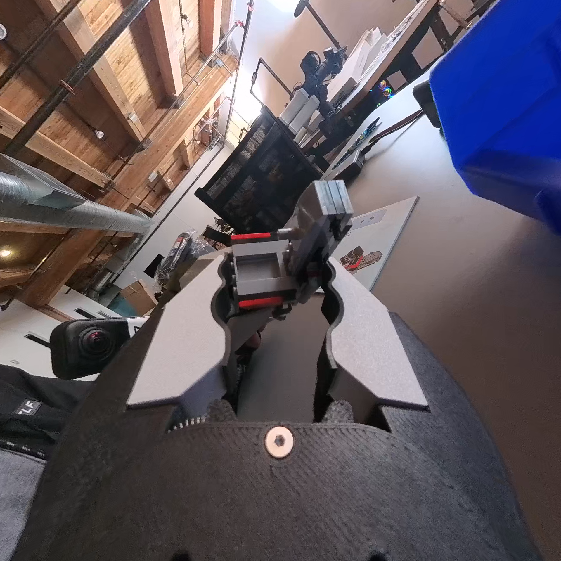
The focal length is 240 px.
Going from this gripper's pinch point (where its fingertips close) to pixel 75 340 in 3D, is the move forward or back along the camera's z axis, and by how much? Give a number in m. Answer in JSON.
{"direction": "forward", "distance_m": 0.030}

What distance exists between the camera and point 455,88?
4.98 inches

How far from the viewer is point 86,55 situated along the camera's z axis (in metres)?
2.402

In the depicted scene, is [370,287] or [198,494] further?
[370,287]

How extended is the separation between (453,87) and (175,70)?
580.7 centimetres

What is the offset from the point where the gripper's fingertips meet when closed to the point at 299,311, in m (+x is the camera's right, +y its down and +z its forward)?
(0.025, 0.054, 0.141)

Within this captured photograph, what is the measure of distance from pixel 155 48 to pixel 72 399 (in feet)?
18.359

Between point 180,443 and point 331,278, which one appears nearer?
point 180,443

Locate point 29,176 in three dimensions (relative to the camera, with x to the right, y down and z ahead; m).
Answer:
(-2.453, -1.017, 2.305)

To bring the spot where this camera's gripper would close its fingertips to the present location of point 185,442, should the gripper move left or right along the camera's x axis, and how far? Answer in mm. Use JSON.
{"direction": "left", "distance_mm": 19}

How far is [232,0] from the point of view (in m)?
4.054

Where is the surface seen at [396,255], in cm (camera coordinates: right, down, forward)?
(10.7, -2.3, 21.7)

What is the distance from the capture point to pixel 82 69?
2409 mm

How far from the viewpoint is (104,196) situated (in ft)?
16.158

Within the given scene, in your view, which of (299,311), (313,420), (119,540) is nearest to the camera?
(119,540)

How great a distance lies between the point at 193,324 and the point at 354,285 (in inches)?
2.81

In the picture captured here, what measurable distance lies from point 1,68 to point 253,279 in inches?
160.91

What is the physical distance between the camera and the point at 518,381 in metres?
0.105

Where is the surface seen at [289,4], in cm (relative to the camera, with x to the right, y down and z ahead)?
(13.9, -428.7, 366.0)

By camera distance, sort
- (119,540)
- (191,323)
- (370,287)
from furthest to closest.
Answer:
(370,287) → (191,323) → (119,540)

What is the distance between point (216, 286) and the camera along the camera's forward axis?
10.4cm

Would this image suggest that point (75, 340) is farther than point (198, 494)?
Yes

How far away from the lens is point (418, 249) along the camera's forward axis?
20.0 cm

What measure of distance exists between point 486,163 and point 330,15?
5.063 meters

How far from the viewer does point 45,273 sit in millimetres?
4824

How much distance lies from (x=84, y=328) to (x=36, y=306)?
6.785 m

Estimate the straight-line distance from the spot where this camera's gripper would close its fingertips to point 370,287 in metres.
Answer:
0.108
